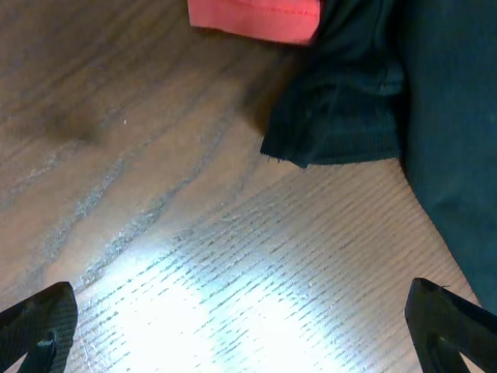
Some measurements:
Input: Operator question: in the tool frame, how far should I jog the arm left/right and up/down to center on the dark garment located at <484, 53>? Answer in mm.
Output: 106 mm right, 63 mm up.
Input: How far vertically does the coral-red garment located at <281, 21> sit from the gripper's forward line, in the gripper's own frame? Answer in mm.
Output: 75 mm up.
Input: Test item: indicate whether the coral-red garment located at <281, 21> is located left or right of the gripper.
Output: Right.
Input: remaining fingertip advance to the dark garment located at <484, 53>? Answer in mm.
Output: Approximately 84 mm.
